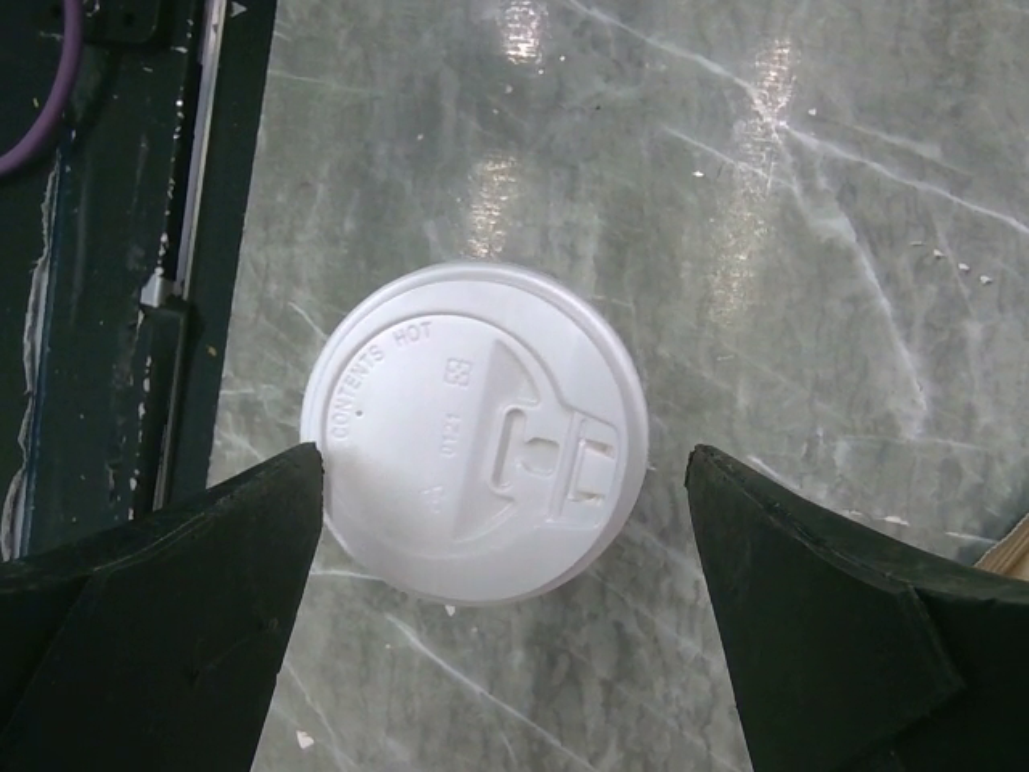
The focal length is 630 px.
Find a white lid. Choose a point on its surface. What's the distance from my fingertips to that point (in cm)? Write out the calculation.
Where the fingertips would meet: at (503, 461), depth ≈ 14.9 cm
White lid: at (476, 409), depth ≈ 15.4 cm
Forward = object depth - fingertip depth = 15.4 - 14.9 = 0.5 cm
Right of the fingertips ≈ -0.7 cm
Down from the fingertips ≈ -1.2 cm
Distance = √(forward² + right² + down²) = √(0.5² + (-0.7)² + (-1.2)²) = 1.5 cm
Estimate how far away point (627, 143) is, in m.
0.27
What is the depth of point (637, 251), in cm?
26.9
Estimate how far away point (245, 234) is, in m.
0.30
